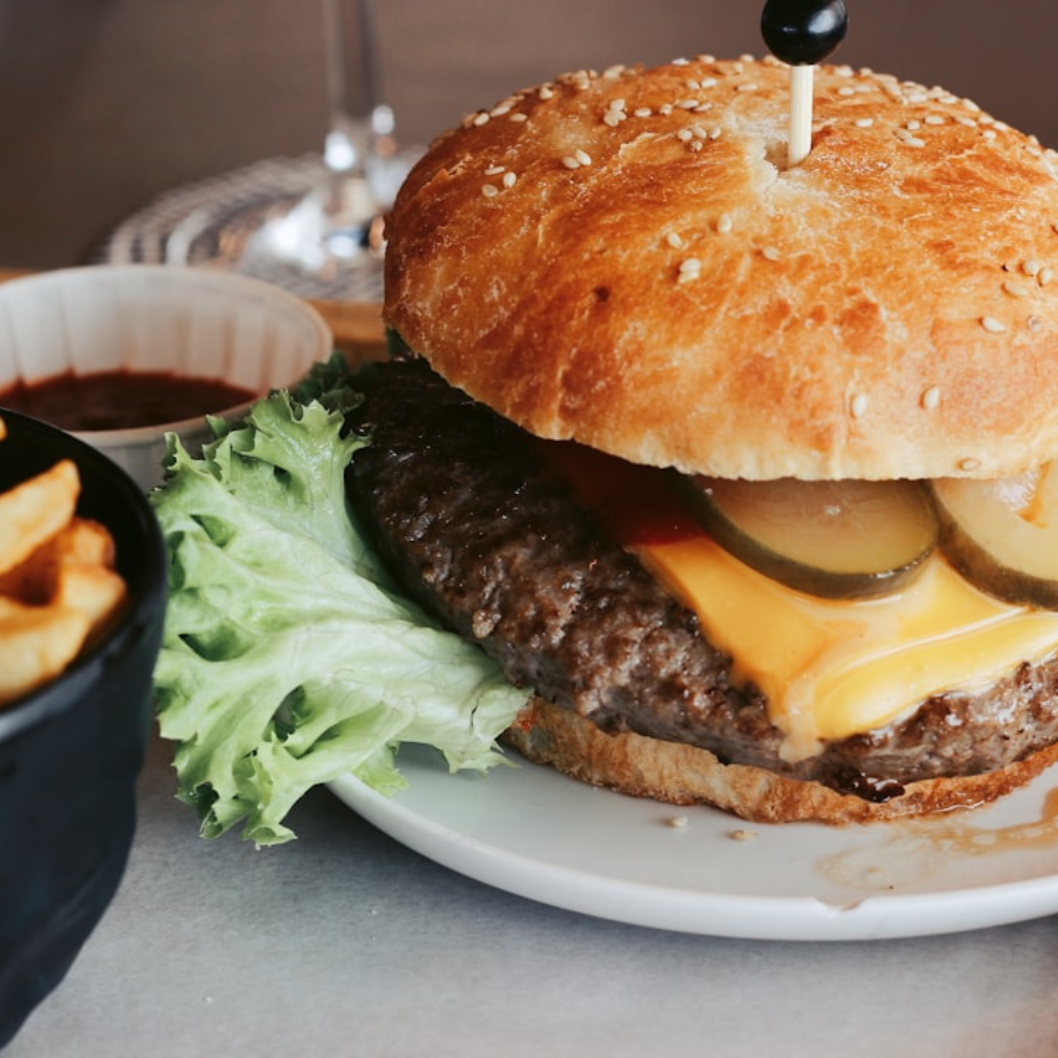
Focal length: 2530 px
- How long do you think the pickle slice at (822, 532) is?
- 39 mm
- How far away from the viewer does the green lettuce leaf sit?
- 406 mm
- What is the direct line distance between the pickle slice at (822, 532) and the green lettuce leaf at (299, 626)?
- 85 mm
